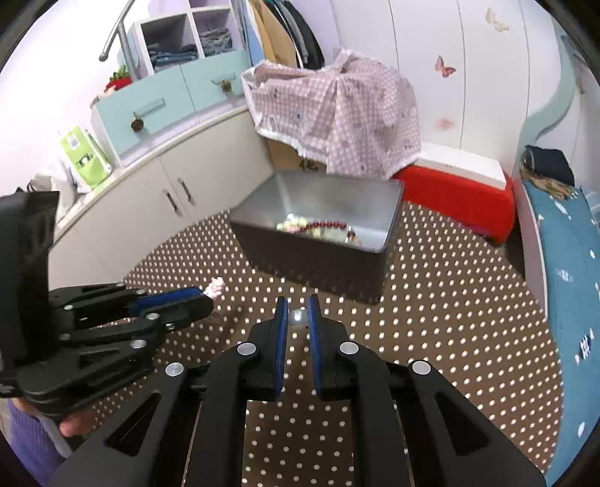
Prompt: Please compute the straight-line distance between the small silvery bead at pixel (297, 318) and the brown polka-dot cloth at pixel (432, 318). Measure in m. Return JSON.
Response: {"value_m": 0.120}

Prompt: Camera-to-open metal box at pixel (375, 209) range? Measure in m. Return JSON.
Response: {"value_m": 0.230}

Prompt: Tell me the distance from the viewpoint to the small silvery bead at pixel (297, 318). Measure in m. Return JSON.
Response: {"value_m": 0.135}

